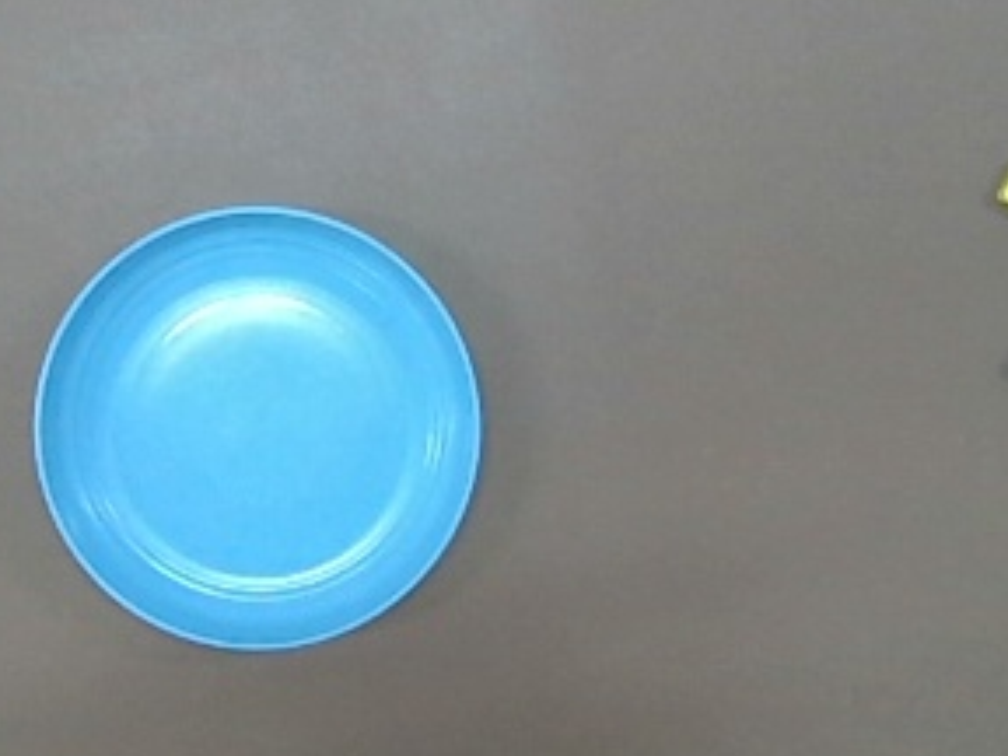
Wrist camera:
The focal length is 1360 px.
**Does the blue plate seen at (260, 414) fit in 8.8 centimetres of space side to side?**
No.

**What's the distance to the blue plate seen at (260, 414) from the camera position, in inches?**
Depth: 24.4 inches.

